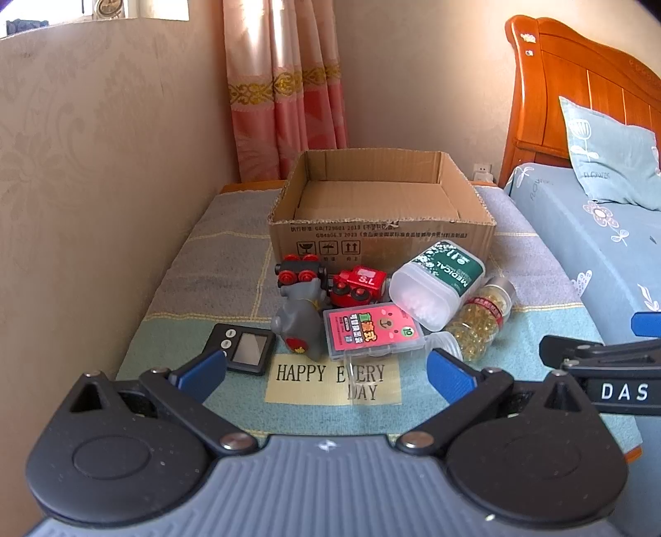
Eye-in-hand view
What is the distance between the green-labelled medical jar located at 438,281 and the spot at pixel 274,21, measured point to point? Measure in millimeters.
Answer:
573
What is the distance between the grey figurine located at 300,322 and the wall located at 83,207, measured point to point? Measure in millimeters.
Answer:
258
What is the distance between the small black scale located at 244,349 and the pink card case located at 372,331, measured point to point? Measure in millimeters.
Answer:
126
What is the distance between the spot at pixel 522,387 and the spot at pixel 397,160, measured point to point? Measure in millimeters.
Answer:
495
What is the distance between the spot at pixel 334,424 and the spot at pixel 270,53, measured point to point? Measure in millimeters.
Answer:
638
What is the distance between the spot at pixel 341,425 and the spot at pixel 375,213, measured point to point? Measure in millimeters.
Answer:
309
Is the grey figurine located at 300,322 more in the foreground than the spot at pixel 397,160? True or false?
Answer:
True.
